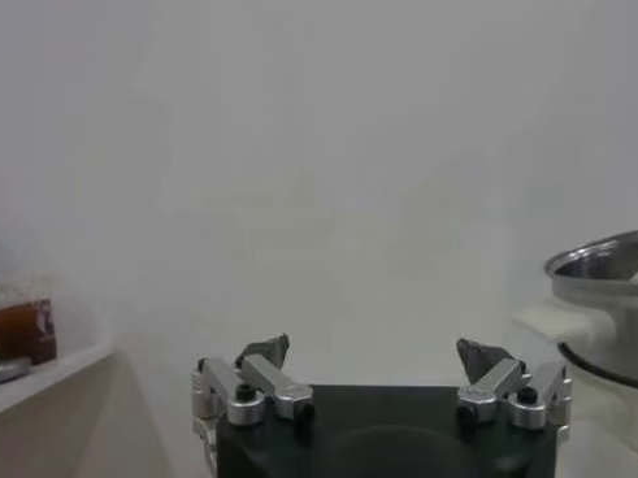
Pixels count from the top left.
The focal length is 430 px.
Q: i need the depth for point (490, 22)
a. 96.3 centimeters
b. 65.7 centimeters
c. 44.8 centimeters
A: b
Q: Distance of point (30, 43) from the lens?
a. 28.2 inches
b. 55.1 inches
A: a
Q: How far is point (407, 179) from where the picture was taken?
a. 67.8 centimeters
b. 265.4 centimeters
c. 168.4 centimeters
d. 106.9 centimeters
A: a
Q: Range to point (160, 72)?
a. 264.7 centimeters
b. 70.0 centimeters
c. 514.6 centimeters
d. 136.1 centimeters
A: b
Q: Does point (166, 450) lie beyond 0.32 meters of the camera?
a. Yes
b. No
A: a
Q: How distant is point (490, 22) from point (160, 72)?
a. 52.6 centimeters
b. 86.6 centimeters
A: a
